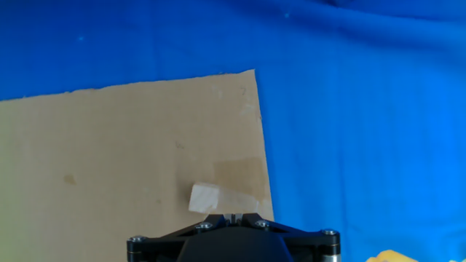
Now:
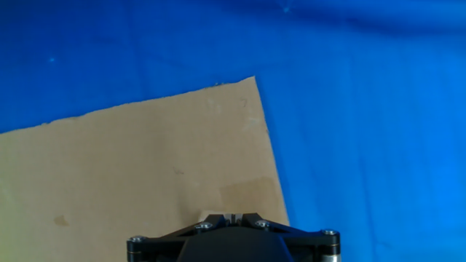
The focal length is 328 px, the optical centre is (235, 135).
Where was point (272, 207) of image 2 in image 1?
[258, 184]
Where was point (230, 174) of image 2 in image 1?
[225, 151]
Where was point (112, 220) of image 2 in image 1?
[119, 182]
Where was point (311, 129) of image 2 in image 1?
[297, 120]
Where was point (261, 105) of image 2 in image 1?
[257, 95]
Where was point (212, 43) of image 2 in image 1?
[220, 37]
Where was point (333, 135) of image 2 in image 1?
[316, 127]
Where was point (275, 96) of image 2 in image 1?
[270, 88]
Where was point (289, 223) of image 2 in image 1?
[271, 198]
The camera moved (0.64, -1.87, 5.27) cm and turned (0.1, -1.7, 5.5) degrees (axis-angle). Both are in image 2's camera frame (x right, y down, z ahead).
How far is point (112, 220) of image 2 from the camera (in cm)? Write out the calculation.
Same point in image 1: (119, 182)
Lens distortion: small
With the camera's turn undone = (119, 182) rotated by (-0.1, 1.7, -5.5) degrees = (135, 192)
Parallax in y = 192 − 220 = -28 px
Pixels from centre = 192 − 135 = 57 px
Depth = (focal length × move down − pixels from centre × move ahead) ÷ parallax = (328 × (-1.87) − 57 × 5.27) ÷ (-28) = (-613.36 − 300.39) ÷ (-28) = -913.75 ÷ (-28) = 32.6 cm
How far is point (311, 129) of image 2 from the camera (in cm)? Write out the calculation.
Same point in image 1: (297, 120)
Lens distortion: small
With the camera's turn undone = (297, 120) rotated by (-0.1, 1.7, -5.5) degrees = (305, 114)
Parallax in y = 114 − 129 = -15 px
Pixels from centre = 114 − 135 = -21 px
Depth = (focal length × move down − pixels from centre × move ahead) ÷ parallax = (328 × (-1.87) − (-21) × 5.27) ÷ (-15) = (-613.36 − (-110.67)) ÷ (-15) = -502.69 ÷ (-15) = 33.5 cm
